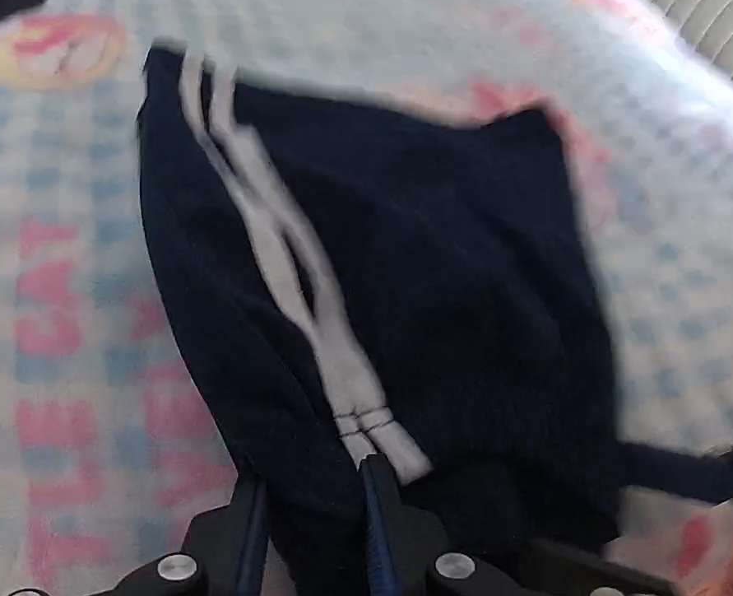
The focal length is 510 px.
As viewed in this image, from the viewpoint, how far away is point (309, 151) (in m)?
0.21

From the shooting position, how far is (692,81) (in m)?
0.60

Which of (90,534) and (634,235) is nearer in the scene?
(90,534)

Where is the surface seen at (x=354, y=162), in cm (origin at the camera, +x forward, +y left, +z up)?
(21.8, 0.5, 5.9)

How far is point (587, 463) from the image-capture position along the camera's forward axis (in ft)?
0.51

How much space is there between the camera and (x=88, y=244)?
0.564 feet

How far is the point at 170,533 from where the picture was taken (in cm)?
12.5

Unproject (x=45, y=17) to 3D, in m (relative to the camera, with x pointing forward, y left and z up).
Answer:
(0.284, 0.229, 0.217)

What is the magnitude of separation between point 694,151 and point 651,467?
45.8 cm

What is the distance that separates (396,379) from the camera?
0.15 m

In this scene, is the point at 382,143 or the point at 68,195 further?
the point at 382,143

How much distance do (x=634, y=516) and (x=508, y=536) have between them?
0.09 metres

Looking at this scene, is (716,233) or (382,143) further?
(716,233)

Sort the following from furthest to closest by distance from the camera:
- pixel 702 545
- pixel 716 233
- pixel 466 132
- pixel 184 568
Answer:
pixel 716 233
pixel 466 132
pixel 702 545
pixel 184 568

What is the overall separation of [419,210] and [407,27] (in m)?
0.33

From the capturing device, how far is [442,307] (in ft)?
0.52

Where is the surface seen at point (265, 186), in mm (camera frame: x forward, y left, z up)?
(182, 36, 41)

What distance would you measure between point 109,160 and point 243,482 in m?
0.17

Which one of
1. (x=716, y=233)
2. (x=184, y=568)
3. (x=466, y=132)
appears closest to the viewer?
(x=184, y=568)

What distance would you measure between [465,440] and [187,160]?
130mm

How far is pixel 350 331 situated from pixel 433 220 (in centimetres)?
6.3

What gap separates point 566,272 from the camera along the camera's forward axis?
21.0 centimetres

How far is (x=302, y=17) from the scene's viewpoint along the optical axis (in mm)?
376
